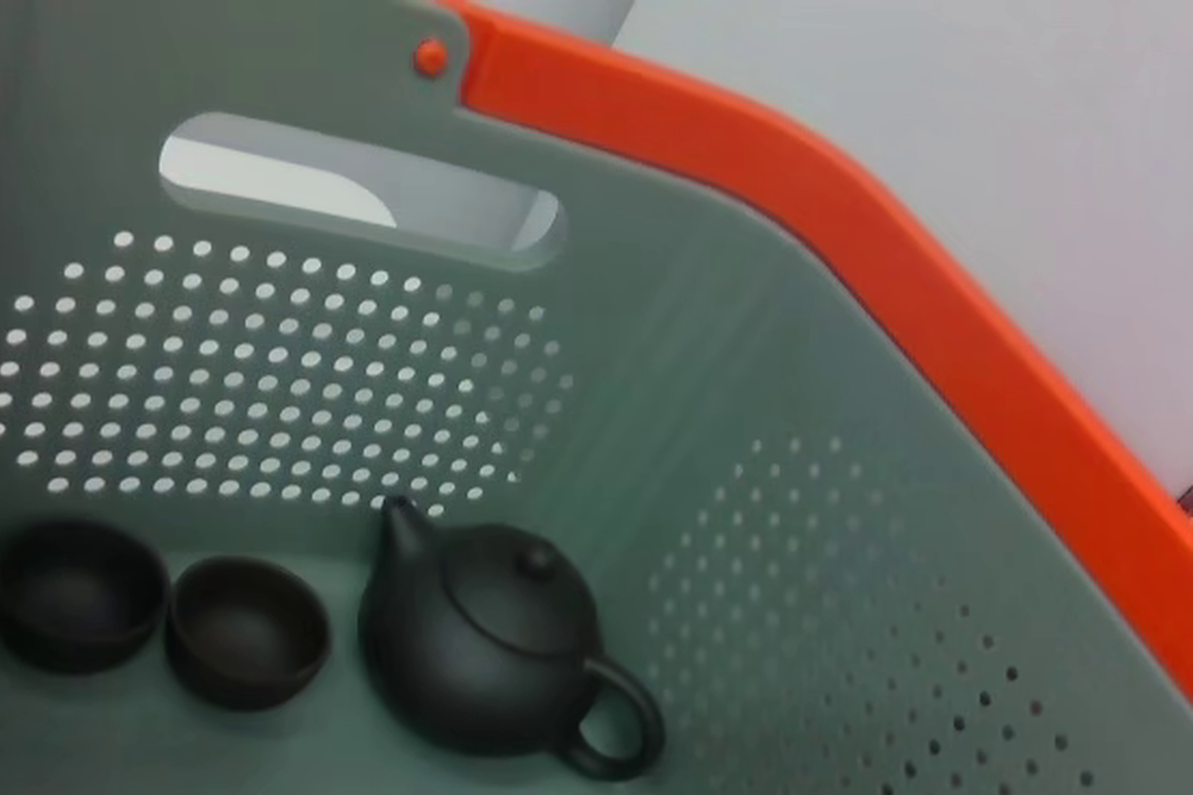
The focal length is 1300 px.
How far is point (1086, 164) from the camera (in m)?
0.410
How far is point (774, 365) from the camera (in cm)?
38.3
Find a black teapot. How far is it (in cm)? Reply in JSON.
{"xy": [487, 643], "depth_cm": 38.6}
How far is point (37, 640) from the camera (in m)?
0.352
